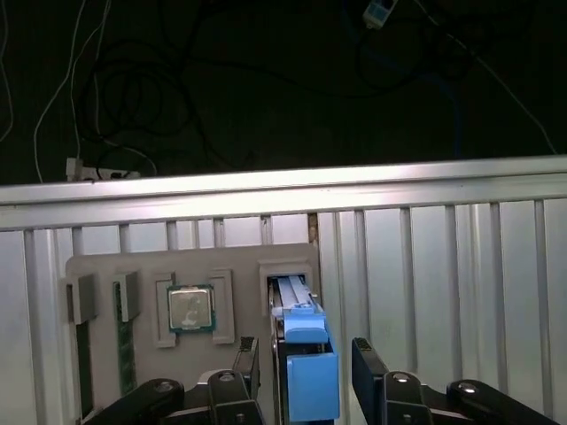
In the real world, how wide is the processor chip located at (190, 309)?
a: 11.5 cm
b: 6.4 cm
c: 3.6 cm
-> c
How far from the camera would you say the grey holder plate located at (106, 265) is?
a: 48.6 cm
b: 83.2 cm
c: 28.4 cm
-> c
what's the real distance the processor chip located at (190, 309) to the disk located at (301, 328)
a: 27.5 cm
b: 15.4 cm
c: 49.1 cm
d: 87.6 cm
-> b
